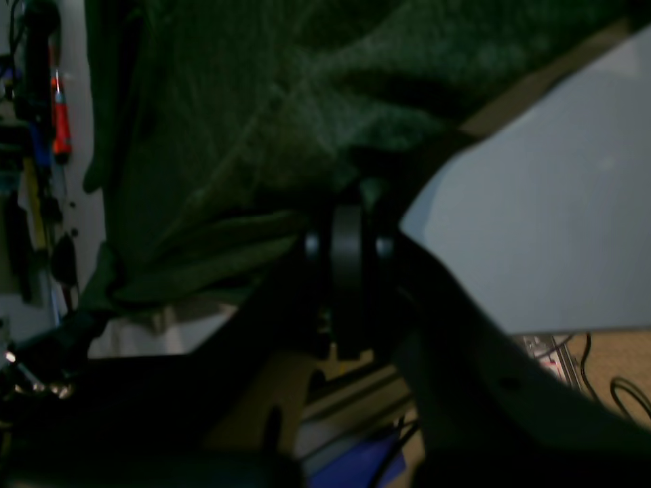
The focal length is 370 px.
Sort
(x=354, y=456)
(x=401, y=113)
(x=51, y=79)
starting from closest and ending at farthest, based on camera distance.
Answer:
1. (x=401, y=113)
2. (x=354, y=456)
3. (x=51, y=79)

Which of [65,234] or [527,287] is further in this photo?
[65,234]

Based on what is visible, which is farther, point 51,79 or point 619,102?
point 51,79

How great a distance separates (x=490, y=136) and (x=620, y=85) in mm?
29

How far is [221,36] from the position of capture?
7.44 inches

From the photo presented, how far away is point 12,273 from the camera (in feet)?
4.442

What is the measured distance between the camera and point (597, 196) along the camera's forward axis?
8.0 centimetres

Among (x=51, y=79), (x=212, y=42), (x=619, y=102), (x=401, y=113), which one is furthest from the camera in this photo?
(x=51, y=79)

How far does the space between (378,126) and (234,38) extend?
0.110 meters

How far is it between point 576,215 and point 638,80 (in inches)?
1.21

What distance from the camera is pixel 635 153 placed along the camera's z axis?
0.074m

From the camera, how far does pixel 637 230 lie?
0.245 feet

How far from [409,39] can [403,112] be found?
0.77 inches

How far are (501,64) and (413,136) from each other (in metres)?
0.029

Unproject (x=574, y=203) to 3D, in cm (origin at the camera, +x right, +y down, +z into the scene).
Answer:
(6.0, -1.0, 8.4)

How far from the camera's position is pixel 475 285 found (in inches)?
4.13

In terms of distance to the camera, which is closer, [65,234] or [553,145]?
[553,145]

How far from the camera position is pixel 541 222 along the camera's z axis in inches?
3.56

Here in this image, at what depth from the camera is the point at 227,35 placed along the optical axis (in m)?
0.186

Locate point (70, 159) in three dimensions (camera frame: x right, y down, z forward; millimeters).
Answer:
(-413, -138, 647)

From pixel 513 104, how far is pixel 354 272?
0.194 ft

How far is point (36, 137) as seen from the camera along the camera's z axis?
2.372ft

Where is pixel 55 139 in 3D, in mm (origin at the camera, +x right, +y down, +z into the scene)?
(-433, -169, 641)
